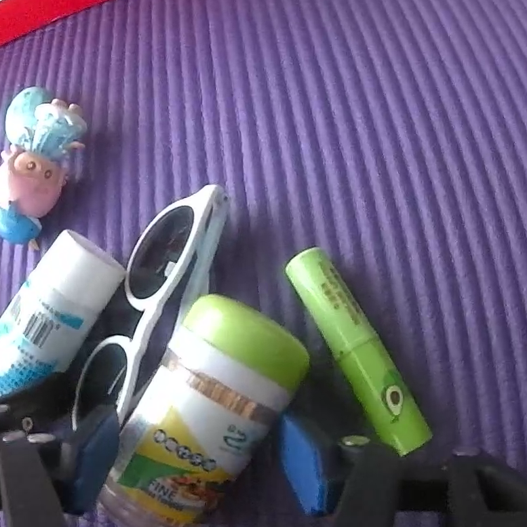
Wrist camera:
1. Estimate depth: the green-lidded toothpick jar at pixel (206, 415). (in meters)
About 0.14 m.
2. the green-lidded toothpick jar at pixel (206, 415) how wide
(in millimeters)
About 38 mm.
